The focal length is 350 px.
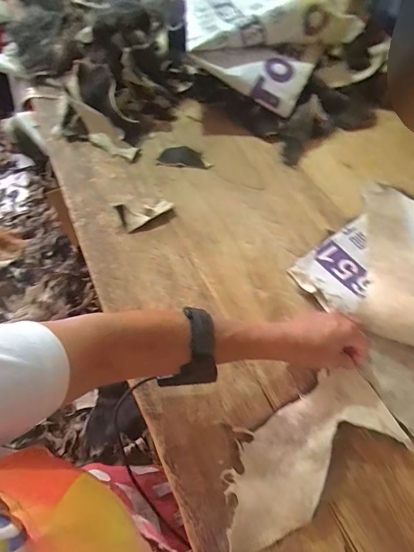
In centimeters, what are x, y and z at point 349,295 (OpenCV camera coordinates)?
(19.7, 2.6, 48.5)

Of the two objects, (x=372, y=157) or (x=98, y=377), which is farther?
(x=372, y=157)

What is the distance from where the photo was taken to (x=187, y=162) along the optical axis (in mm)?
682

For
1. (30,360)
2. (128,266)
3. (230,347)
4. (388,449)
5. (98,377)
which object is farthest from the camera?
(128,266)

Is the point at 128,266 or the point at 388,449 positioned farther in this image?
the point at 128,266

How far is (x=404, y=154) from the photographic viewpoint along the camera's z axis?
708mm

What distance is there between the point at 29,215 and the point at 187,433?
1.771 meters

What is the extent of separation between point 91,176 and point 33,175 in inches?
63.09

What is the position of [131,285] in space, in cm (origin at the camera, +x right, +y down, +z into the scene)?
(-11.5, 1.4, 53.3)

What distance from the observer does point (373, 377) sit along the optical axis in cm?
44.0

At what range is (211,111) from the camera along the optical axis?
2.482ft

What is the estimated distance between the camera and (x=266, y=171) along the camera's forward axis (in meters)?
0.681

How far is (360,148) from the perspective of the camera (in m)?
0.714

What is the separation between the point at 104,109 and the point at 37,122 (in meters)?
0.171

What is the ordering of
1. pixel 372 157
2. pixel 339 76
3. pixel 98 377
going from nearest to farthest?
1. pixel 98 377
2. pixel 372 157
3. pixel 339 76

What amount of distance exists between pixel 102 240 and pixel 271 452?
40.2 cm

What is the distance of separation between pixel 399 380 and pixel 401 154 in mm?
488

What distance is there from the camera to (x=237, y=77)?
2.367 ft

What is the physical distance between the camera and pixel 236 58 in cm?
74.2

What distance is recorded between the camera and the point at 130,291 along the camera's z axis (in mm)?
527

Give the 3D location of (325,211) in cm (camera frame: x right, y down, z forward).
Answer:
(21.2, -11.5, 62.6)

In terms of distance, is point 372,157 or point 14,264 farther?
point 14,264

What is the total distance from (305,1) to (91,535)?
2.992 feet
